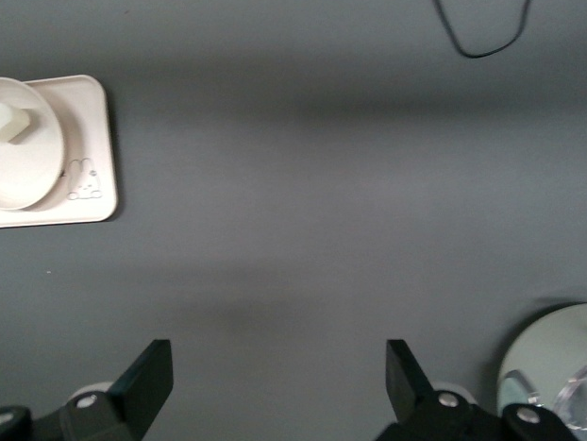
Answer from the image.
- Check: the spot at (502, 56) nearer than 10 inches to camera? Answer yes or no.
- No.
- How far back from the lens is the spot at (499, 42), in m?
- 0.482 meters.
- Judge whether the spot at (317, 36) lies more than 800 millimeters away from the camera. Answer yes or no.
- No.
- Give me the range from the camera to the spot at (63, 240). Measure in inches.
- 23.2 inches.
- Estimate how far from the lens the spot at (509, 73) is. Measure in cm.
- 48.4 centimeters.
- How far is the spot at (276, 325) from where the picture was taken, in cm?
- 55.9 centimeters.
